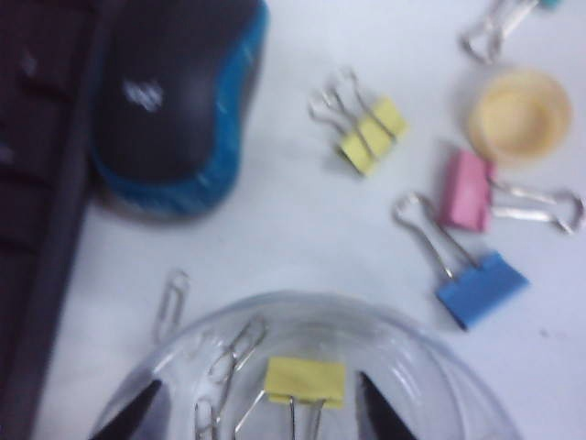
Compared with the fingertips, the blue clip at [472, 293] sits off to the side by 6.7 centimetres right.
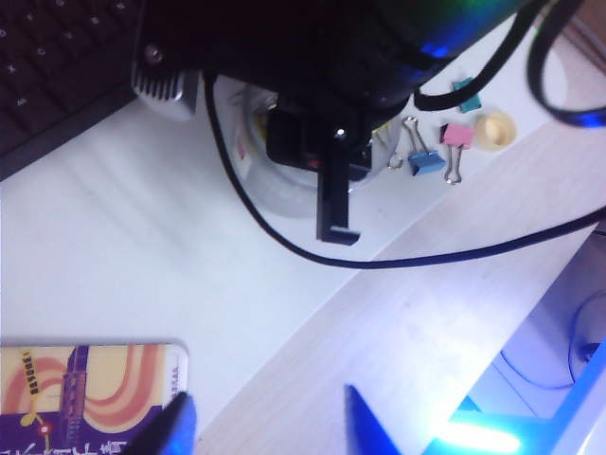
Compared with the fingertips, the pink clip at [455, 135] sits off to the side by 12.7 centimetres right.
